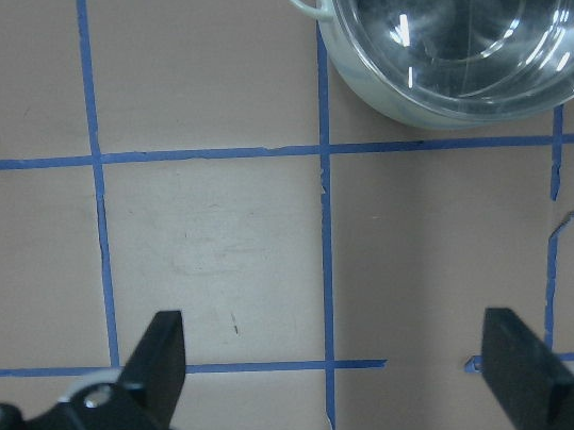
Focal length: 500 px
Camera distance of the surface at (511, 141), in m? 0.507
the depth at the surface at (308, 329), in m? 0.551
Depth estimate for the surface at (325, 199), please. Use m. 0.526
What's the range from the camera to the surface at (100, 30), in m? 0.504
